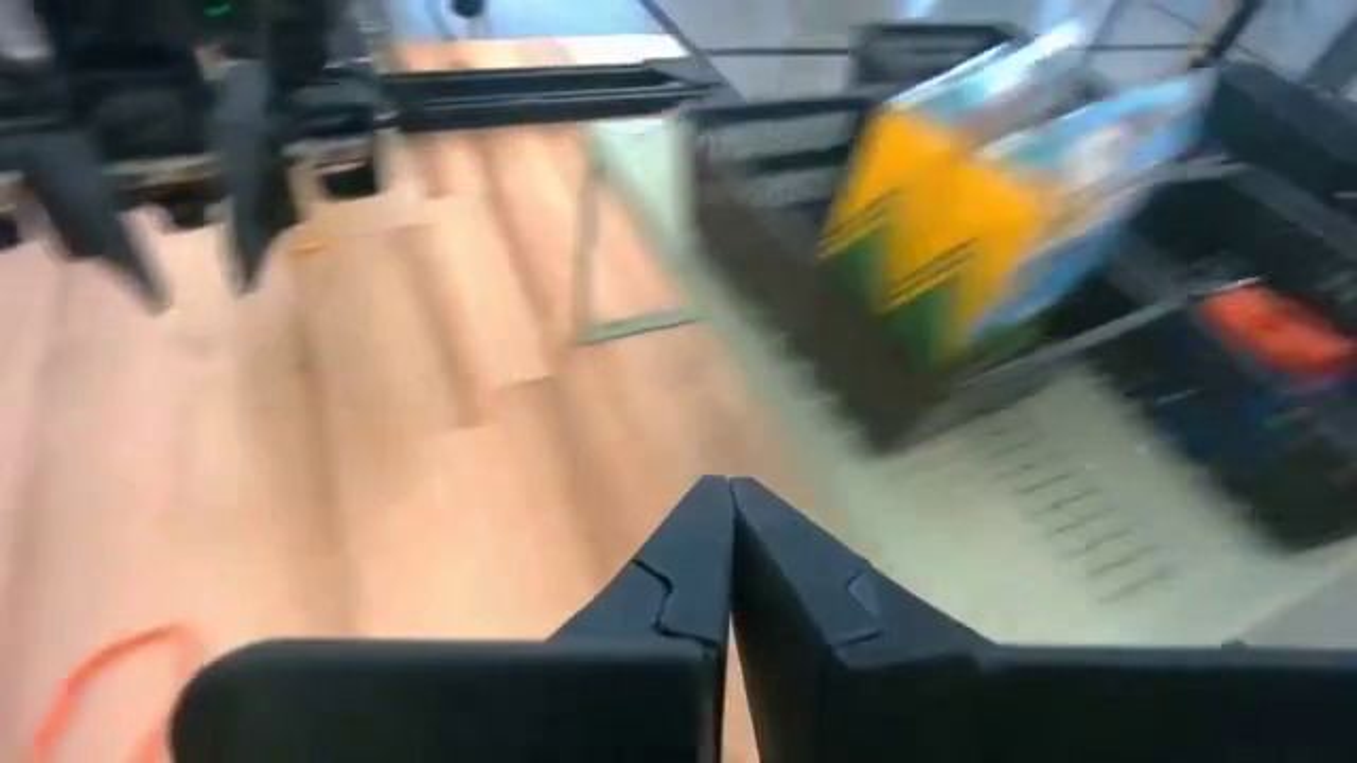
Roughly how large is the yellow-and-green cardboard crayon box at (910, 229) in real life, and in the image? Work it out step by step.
Actual size ≈ 5.7 cm
Opposite edges: (842, 185), (1007, 293)
Size in pixels = √((1007 − 842)² + (293 − 185)²) = 197 px
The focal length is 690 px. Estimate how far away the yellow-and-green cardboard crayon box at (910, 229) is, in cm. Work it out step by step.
Depth = focal length × actual size / size in pixels = 690 × 5.7 / 197 = 20.0 cm
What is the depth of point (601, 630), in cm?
6.1
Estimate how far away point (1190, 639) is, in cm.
20.2
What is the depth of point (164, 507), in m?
0.341
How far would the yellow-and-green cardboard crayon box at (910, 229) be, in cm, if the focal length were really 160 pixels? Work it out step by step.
Depth = focal length × actual size / size in pixels = 160 × 5.7 / 197 = 4.6 cm
